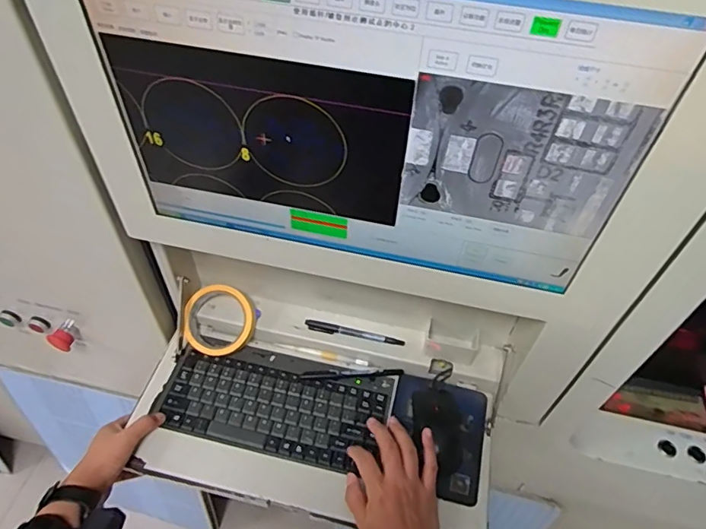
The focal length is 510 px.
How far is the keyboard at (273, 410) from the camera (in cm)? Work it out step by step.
Opposite edges: (153, 403), (377, 457)
Physical size across the view ≈ 30.2 cm
Size in pixels = √((377 − 153)² + (457 − 403)²) = 230 px
Distance = focal length × physical size ÷ size in pixels = 510 × 30.2 ÷ 230 = 67.0 cm
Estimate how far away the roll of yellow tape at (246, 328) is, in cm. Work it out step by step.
Opposite edges: (182, 320), (256, 320)
Physical size across the view ≈ 10.4 cm
Size in pixels = 256 − 182 = 74 px
Distance = focal length × physical size ÷ size in pixels = 510 × 10.4 ÷ 74 = 71.7 cm
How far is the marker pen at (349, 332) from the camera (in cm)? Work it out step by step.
Opposite edges: (304, 323), (405, 343)
Physical size across the view ≈ 14.2 cm
Size in pixels = √((405 − 304)² + (343 − 323)²) = 103 px
Distance = focal length × physical size ÷ size in pixels = 510 × 14.2 ÷ 103 = 70.3 cm
